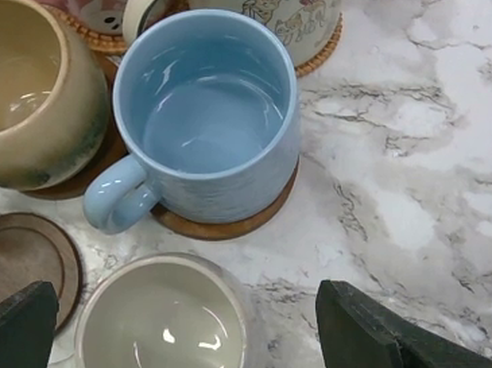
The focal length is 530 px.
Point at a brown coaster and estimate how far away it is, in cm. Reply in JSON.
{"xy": [235, 228], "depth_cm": 33.2}
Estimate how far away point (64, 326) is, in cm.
33.1
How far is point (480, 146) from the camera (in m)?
0.345
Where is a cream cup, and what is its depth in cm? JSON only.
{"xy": [161, 345], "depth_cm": 31.4}
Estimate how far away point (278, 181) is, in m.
0.303
